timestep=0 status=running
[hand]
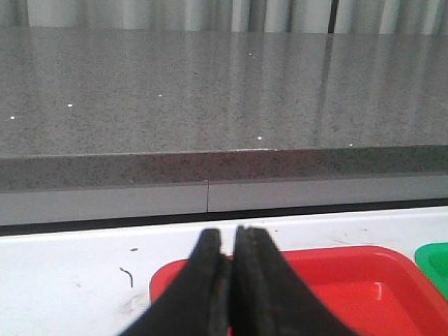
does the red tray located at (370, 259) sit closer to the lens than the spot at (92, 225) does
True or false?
True.
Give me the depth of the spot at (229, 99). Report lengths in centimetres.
74.9
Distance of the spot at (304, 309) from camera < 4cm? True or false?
False.
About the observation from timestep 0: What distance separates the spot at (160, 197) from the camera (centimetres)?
60.6
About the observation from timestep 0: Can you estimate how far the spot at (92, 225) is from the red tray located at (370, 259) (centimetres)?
32.4
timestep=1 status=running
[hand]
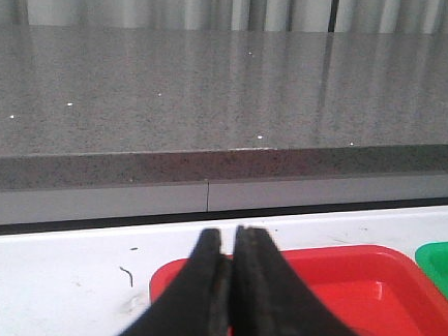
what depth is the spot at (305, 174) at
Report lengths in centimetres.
61.5
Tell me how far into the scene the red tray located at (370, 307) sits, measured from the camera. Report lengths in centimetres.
49.6
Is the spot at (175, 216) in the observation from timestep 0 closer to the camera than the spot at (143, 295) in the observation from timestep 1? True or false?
False.
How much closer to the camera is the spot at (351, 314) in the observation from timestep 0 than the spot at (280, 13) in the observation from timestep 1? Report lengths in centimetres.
71.6
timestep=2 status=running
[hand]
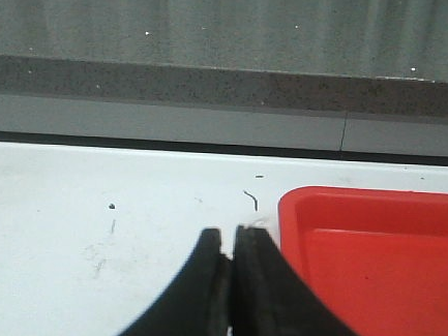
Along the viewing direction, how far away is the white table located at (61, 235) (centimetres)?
41.6
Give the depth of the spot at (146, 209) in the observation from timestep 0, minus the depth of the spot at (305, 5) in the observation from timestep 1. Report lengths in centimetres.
-58.8
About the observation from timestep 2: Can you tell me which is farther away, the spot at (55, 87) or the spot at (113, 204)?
spot at (55, 87)
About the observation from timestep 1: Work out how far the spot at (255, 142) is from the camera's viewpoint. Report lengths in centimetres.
60.6
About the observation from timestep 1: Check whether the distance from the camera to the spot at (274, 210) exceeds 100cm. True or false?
False.
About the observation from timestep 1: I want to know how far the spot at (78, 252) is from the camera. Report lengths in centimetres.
56.0
